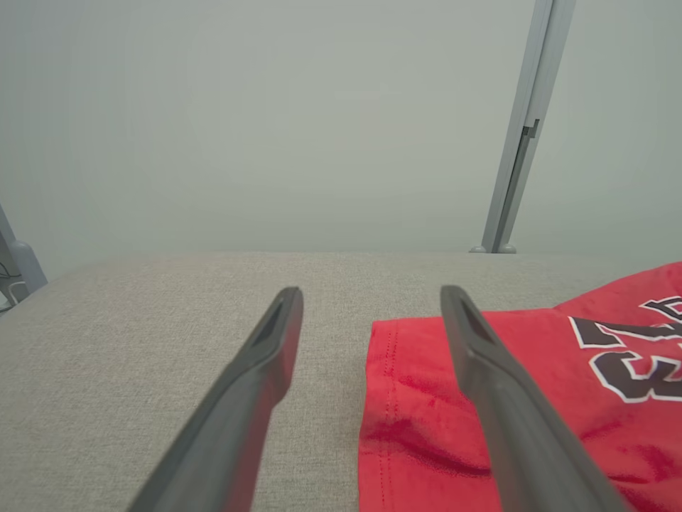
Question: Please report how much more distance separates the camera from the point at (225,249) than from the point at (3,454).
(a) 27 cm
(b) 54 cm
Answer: (b) 54 cm

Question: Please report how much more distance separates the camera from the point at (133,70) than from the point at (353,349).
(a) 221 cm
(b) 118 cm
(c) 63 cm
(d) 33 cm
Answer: (d) 33 cm

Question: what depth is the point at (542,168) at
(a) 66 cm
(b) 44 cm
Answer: (a) 66 cm

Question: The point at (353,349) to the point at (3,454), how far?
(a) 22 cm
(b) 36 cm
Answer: (a) 22 cm

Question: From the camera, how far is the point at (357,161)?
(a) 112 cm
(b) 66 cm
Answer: (b) 66 cm

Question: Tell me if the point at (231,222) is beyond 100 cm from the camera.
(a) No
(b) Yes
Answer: (a) No

